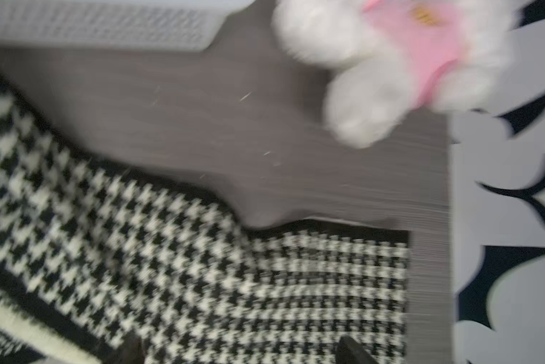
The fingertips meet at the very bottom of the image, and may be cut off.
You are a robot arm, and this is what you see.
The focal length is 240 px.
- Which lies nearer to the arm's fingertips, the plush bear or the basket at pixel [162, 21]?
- the basket
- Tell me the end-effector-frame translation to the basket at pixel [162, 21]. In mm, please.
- 81 mm left, 132 mm up, 206 mm forward
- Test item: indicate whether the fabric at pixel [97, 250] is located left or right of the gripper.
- left
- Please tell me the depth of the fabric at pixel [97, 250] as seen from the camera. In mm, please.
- 237 mm
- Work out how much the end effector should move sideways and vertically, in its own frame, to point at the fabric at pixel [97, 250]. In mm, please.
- 150 mm left, 52 mm down
